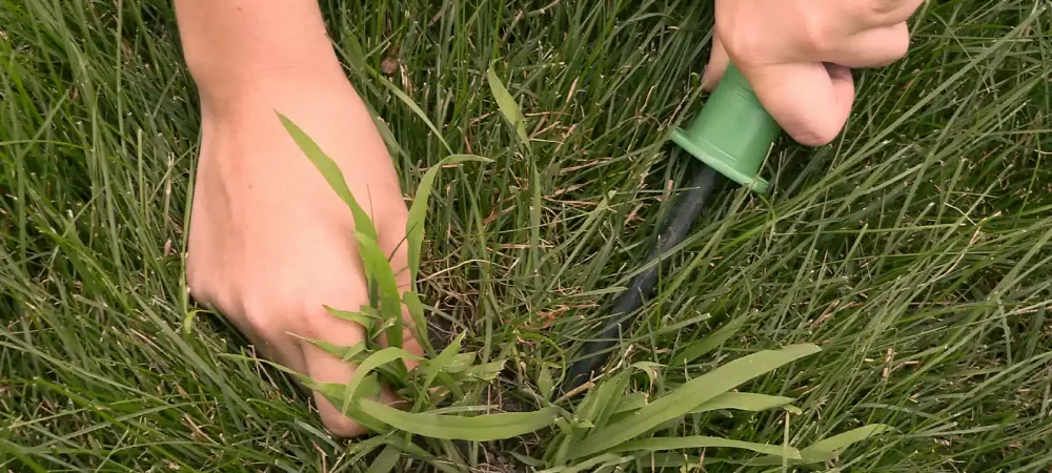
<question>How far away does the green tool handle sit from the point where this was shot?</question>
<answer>That's 510 mm.</answer>
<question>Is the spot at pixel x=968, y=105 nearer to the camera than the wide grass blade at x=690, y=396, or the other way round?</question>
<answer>The nearer one is the wide grass blade at x=690, y=396.</answer>
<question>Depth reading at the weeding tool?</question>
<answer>Somewhere near 518 mm.</answer>
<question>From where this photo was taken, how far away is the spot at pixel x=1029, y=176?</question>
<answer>Roughly 583 mm.</answer>
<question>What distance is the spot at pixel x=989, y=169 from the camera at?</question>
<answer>Depth: 571 mm.</answer>
